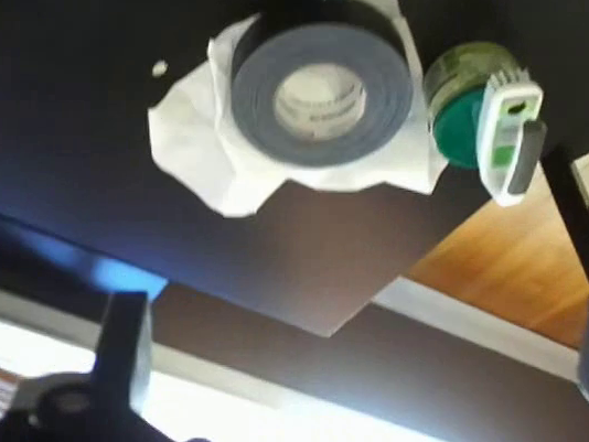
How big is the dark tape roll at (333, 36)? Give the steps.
True size ≈ 14.9 cm
Edges: (231, 106), (405, 60)
Size in pixels = √((405 − 231)² + (106 − 60)²) = 180 px
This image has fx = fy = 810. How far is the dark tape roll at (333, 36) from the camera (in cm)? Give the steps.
Depth = focal length × true size ÷ size in pixels = 810 × 14.9 ÷ 180 = 67.0 cm
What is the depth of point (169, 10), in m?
0.68
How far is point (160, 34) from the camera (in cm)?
69.7
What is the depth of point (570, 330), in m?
2.08
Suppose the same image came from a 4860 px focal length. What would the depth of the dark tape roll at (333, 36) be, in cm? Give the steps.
Depth = focal length × true size ÷ size in pixels = 4860 × 14.9 ÷ 180 = 402.3 cm
